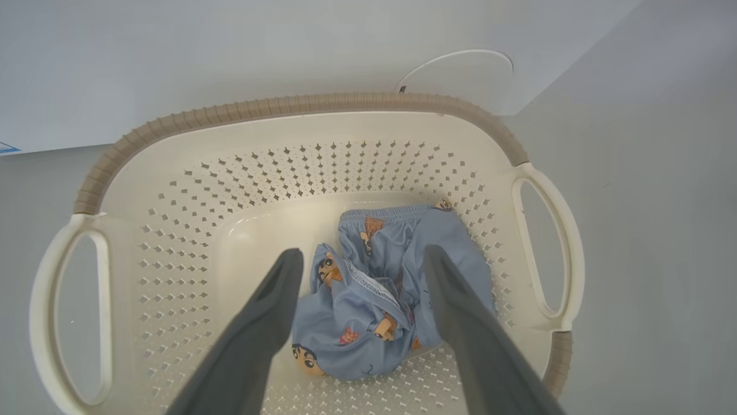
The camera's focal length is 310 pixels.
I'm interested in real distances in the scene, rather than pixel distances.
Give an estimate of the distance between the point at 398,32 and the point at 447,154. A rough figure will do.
Around 9 cm.
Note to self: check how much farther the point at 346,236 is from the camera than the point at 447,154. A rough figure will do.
Estimated 5 cm.
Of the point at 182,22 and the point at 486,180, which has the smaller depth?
The point at 182,22.
